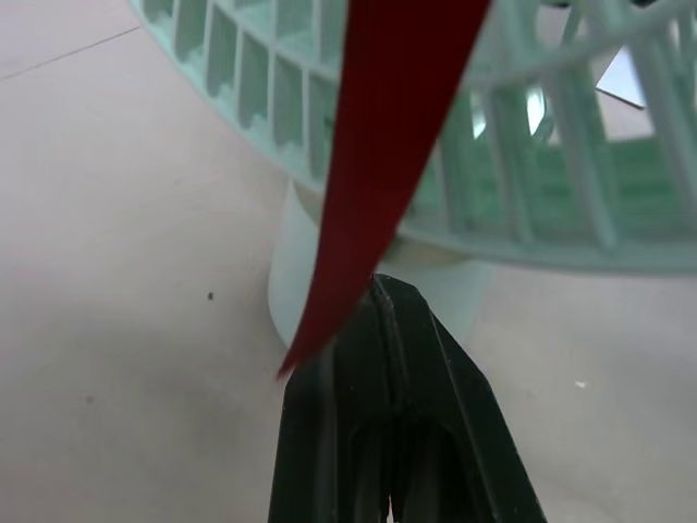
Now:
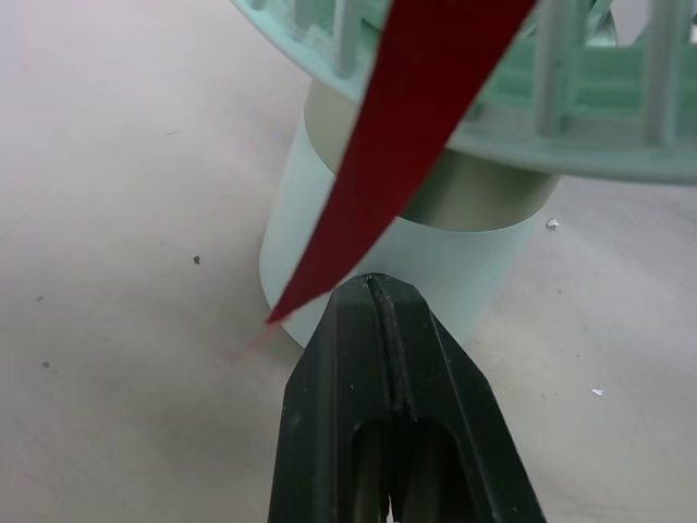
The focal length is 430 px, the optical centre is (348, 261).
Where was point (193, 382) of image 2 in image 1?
[216, 407]
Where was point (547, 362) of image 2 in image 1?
[532, 363]
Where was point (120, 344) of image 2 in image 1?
[151, 378]
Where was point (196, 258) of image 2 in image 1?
[210, 294]
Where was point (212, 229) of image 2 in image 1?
[222, 267]
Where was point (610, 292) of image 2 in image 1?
[591, 292]
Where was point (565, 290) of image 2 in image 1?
[548, 294]
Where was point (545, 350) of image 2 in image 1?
[529, 352]
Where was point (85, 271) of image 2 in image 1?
[115, 316]
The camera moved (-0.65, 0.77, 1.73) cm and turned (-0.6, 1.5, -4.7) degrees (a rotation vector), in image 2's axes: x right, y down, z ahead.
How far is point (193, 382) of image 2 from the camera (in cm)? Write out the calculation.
In image 1: (216, 407)
Lens distortion: small
With the camera's turn undone = (216, 407) rotated by (0.6, -1.5, 4.7) degrees = (193, 391)
Parallax in y = 391 − 382 = 9 px, too small to triangulate
Depth ≈ 11.6 cm
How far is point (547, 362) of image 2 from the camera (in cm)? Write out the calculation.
In image 1: (532, 363)
Lens distortion: small
With the camera's turn undone = (532, 363) rotated by (0.6, -1.5, 4.7) degrees = (510, 371)
Parallax in x = 510 − 547 = -37 px
Pixels from centre = 510 − 348 = 162 px
Depth = (focal length × move right − pixels from centre × move ahead) ÷ parallax = (430 × (-0.65) − 162 × 1.73) ÷ (-37) = (-279.5 − 280.26) ÷ (-37) = -559.76 ÷ (-37) = 15.1 cm
